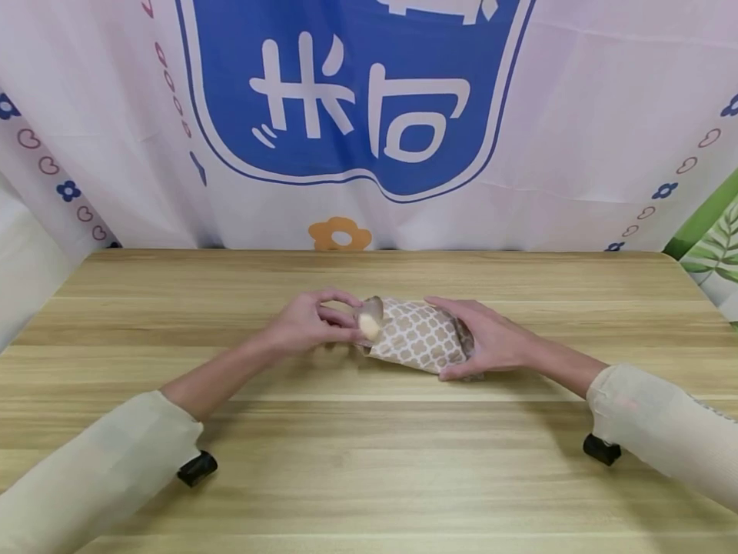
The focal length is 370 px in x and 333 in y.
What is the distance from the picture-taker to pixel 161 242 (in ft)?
2.087

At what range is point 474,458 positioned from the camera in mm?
390

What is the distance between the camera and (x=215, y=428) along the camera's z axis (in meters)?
0.424

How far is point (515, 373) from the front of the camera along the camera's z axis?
1.499 feet

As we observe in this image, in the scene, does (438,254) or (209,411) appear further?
(438,254)

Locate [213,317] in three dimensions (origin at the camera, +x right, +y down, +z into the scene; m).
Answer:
(-0.222, 0.064, 0.549)

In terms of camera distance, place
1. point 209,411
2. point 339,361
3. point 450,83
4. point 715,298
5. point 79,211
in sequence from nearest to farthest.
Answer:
1. point 209,411
2. point 450,83
3. point 339,361
4. point 715,298
5. point 79,211

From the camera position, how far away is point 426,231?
624 millimetres

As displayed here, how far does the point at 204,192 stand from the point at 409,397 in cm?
44.6

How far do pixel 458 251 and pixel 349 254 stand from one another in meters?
0.191

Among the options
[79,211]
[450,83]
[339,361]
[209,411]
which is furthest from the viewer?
[79,211]

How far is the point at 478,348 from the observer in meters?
0.436

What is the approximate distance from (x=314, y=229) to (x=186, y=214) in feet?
0.661

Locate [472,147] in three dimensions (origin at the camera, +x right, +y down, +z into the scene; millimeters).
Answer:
(143, -197, 499)

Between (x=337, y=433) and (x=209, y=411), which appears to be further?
(x=337, y=433)

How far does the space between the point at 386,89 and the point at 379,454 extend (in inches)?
17.29

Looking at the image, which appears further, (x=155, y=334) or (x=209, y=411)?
(x=155, y=334)

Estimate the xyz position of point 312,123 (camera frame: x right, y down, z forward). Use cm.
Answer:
(-6.9, -21.0, 46.2)

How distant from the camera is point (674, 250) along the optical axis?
0.661 m

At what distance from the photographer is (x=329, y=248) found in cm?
64.6

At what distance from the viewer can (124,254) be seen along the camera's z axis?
645mm

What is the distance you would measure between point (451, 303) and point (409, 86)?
28.5 cm

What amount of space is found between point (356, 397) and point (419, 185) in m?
0.329
